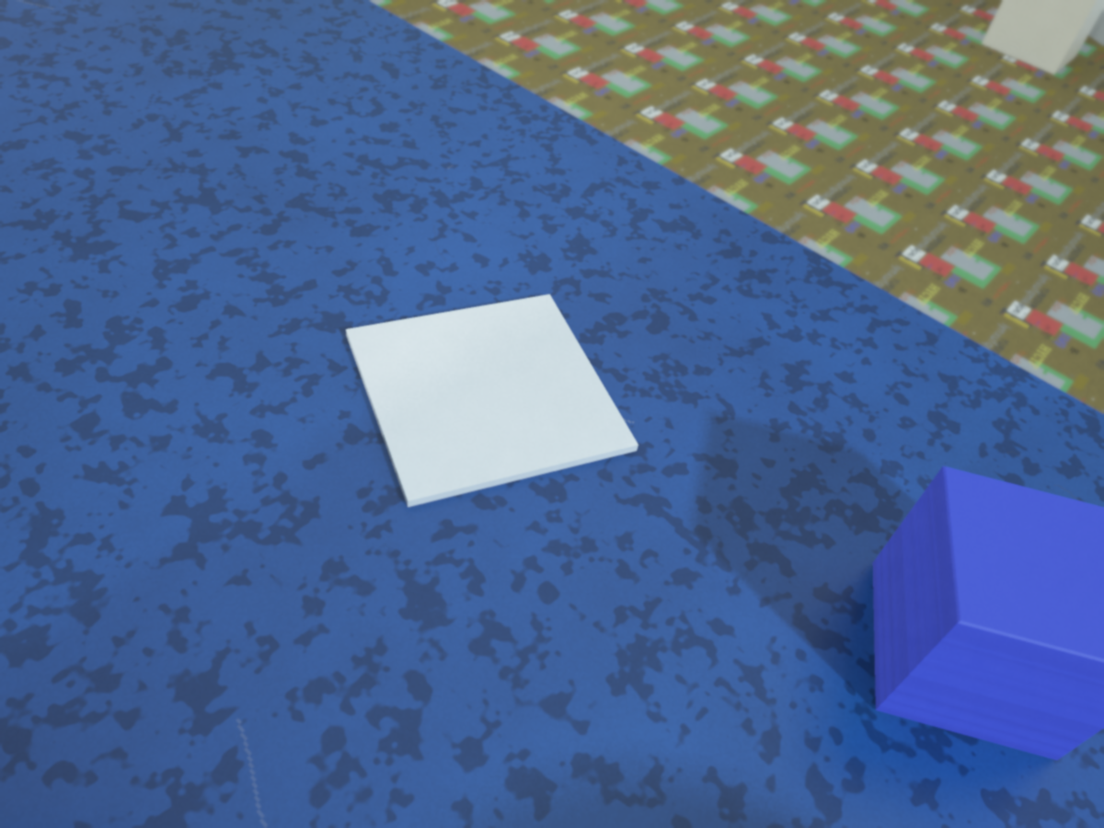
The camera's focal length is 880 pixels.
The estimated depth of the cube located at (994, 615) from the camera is 14.8 cm.
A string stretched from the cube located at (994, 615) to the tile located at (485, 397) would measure 11.8 cm.
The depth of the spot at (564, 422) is 21.1 cm.
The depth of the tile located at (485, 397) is 21.3 cm.
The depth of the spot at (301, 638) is 16.8 cm.
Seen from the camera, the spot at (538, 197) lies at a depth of 27.6 cm.
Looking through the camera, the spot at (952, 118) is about 203.5 cm away.
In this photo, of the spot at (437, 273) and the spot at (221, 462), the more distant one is the spot at (437, 273).
